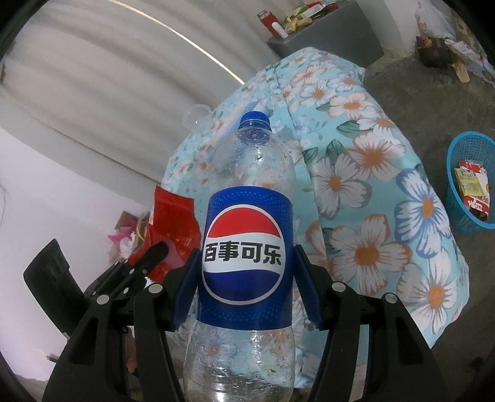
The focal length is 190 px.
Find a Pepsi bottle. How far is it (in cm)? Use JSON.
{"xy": [239, 355], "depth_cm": 7.1}
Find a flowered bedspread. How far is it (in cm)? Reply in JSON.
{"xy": [372, 221], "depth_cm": 13.6}
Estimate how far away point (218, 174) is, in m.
0.120
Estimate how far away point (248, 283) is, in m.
0.084
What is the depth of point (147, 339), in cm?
4.6
